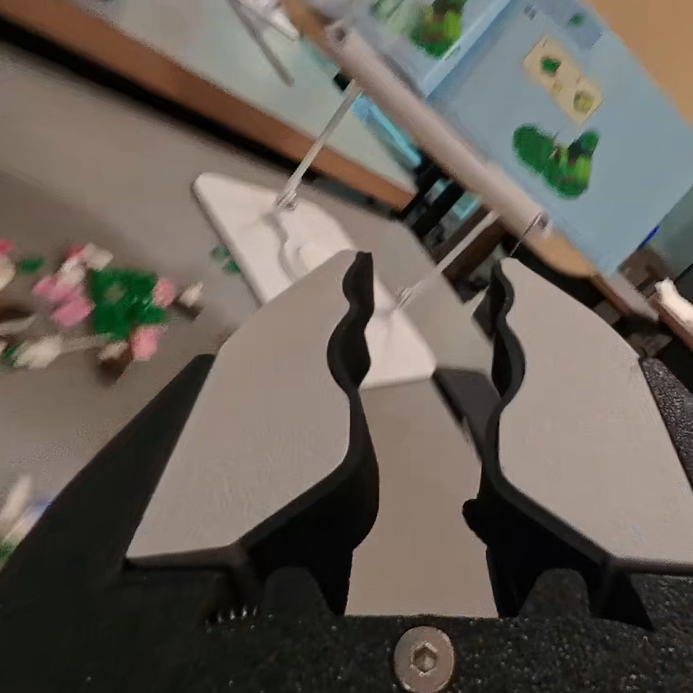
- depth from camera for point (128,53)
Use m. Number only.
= 0.437
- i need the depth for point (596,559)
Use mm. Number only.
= 61
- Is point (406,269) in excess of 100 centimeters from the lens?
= No.
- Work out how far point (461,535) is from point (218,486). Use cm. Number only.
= 30.0
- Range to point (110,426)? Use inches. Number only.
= 9.9
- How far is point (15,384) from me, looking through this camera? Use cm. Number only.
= 23.9
